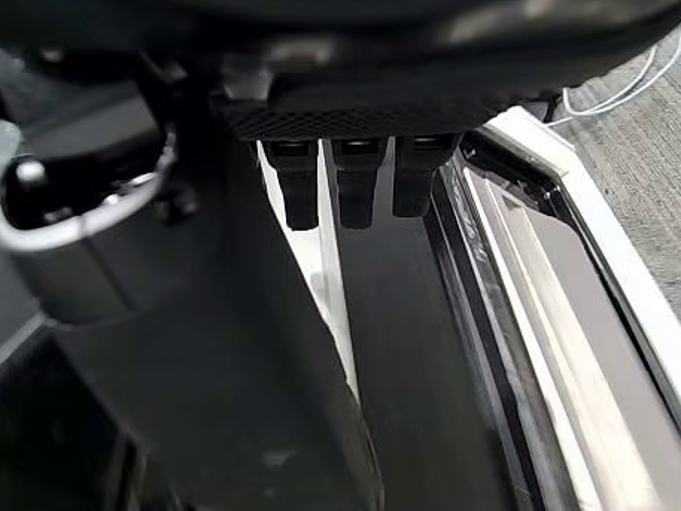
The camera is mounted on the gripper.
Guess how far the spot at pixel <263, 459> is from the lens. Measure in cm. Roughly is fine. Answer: 8 centimetres
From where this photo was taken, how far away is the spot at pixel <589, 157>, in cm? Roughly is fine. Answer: 72 centimetres
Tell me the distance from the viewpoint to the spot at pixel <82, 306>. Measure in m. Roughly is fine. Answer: 0.05 metres
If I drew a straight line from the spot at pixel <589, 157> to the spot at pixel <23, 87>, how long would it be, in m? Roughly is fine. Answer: 0.80 metres
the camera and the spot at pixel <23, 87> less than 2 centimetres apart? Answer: No
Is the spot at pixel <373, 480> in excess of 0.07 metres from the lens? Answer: Yes
